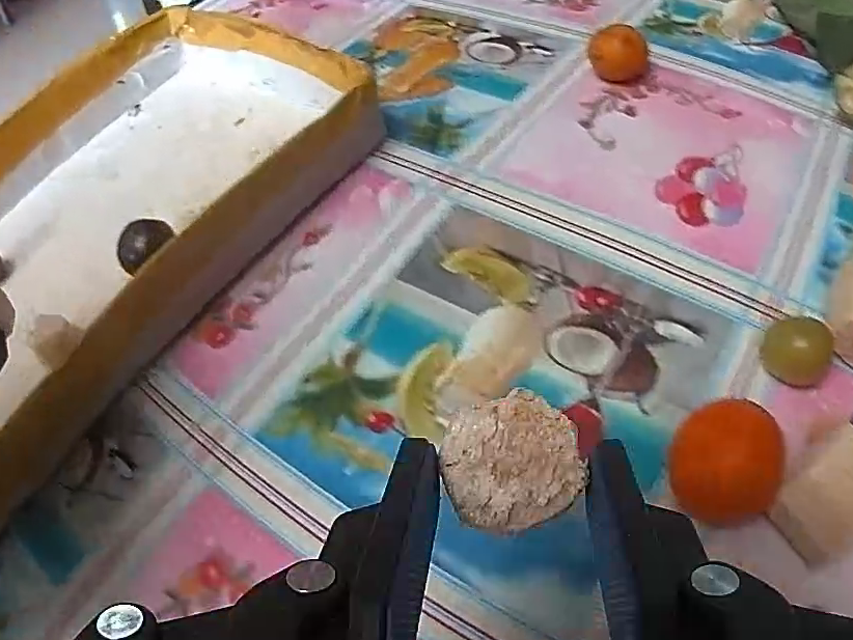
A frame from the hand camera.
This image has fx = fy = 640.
If the image were rotated a full 360 degrees, which side would the orange at pixel (725, 458) be on, left or right? Right.
To bring the orange at pixel (725, 458) horizontally closer to the crumbly beige disc-shaped slice at pixel (512, 468), is moving it rightward in the image the wrong way? Yes.
